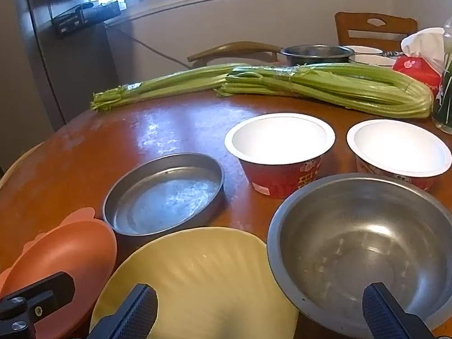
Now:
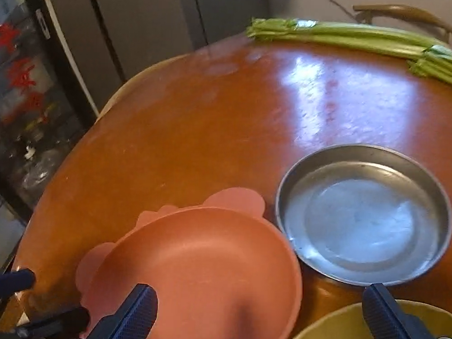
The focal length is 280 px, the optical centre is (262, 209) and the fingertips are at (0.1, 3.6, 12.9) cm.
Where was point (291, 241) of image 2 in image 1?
[117, 230]
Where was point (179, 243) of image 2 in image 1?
[48, 255]
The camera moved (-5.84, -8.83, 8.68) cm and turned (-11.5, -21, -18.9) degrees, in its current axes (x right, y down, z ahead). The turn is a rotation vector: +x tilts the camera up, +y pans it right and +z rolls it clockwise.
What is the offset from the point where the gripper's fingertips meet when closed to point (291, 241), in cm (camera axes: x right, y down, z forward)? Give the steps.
Match in image 1: (117, 230)
Lens distortion: large, but it has little effect on this depth
Without the rotation = (117, 230) rotated by (11.5, 21, 18.9) degrees = (238, 147)
Parallax in y = 147 - 241 = -94 px
Pixels from centre = 147 - 209 = -62 px
Depth = (focal length * move down - pixels from centre * move ahead) / parallax = (280 * (-8.83) - (-62) * 8.68) / (-94) = (-2472.4 - (-538.16)) / (-94) = -1934.24 / (-94) = 20.6 cm
Right of the camera = (x - centre x) * depth / focal length = (291 - 262) * 20.6 / 280 = 2.1 cm
Down from the camera = (y - centre y) * depth / focal length = (241 - 209) * 20.6 / 280 = 2.4 cm
Offset = (right, down, depth) - fingertips = (2.1, 2.4, 20.6) - (0.1, 3.6, 12.9) = (2.0, -1.2, 7.7) cm
Is that point where the fingertips would close? no
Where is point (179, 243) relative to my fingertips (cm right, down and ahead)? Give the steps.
Match in image 1: (48, 255)
Lens distortion: large, but it has little effect on this depth
Without the rotation = (48, 255) rotated by (11.5, 21, 18.9) degrees = (183, 151)
Parallax in y = 151 - 243 = -92 px
Pixels from centre = 151 - 209 = -58 px
Depth = (focal length * move down - pixels from centre * move ahead) / parallax = (280 * (-8.83) - (-58) * 8.68) / (-92) = (-2472.4 - (-503.44)) / (-92) = -1968.96 / (-92) = 21.4 cm
Right of the camera ~ -6.6 cm
Down from the camera ~ 2.7 cm
Offset = (right, down, depth) - fingertips = (-6.6, 2.7, 21.4) - (0.1, 3.6, 12.9) = (-6.7, -0.9, 8.5) cm
Is that point where the fingertips would close? no
